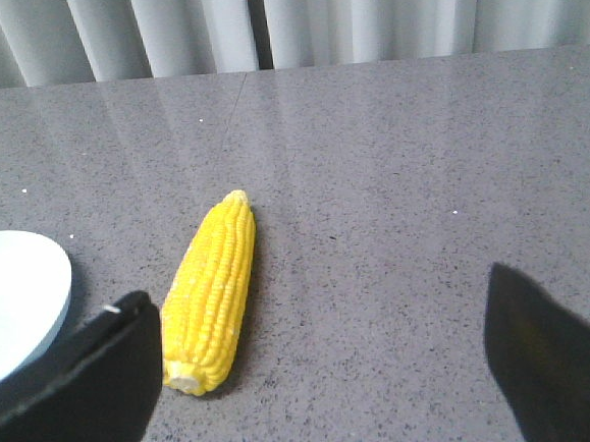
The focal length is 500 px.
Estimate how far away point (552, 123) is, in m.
0.53
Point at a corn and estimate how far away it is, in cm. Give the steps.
Position in the image: (203, 309)
Opposite edges: (172, 283), (246, 298)
Size in the image = √((246 - 172)² + (298 - 283)²) = 76 px
Real size ≈ 4.9 cm
Depth = focal length × real size / size in the image = 500 × 4.9 / 76 = 32.2 cm
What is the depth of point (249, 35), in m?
0.70
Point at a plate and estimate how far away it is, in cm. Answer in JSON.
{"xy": [31, 264], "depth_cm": 40.8}
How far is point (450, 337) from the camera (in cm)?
32.7
